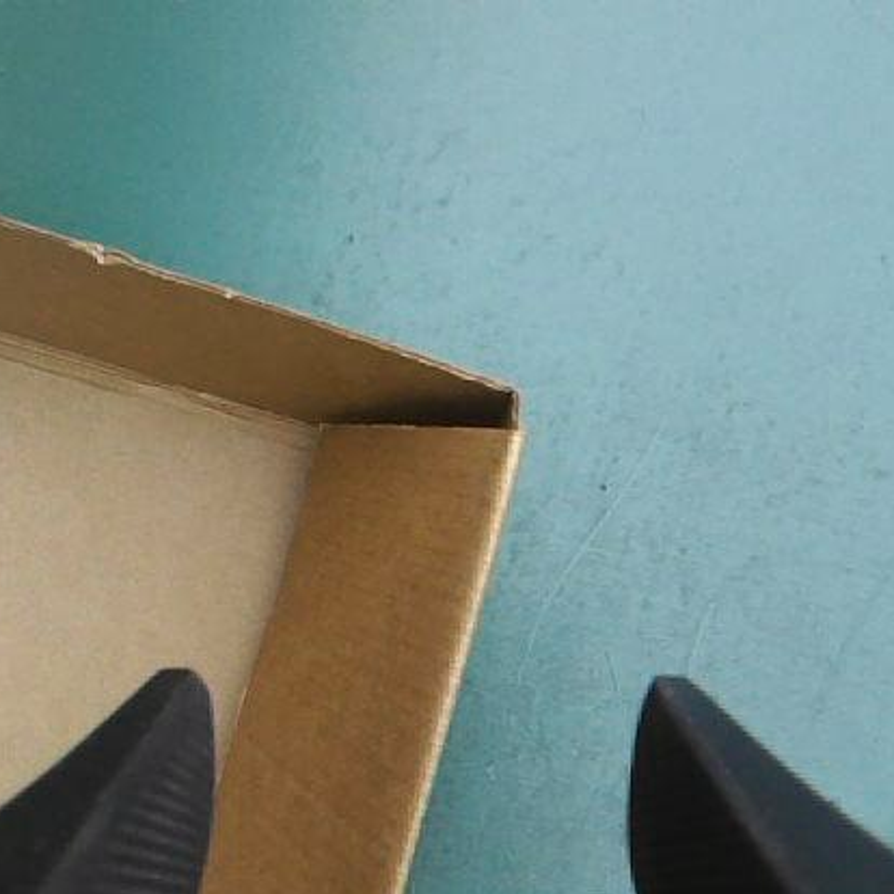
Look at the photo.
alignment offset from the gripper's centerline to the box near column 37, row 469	4.5 in to the left; 1.6 in down
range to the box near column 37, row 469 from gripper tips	9.0 in
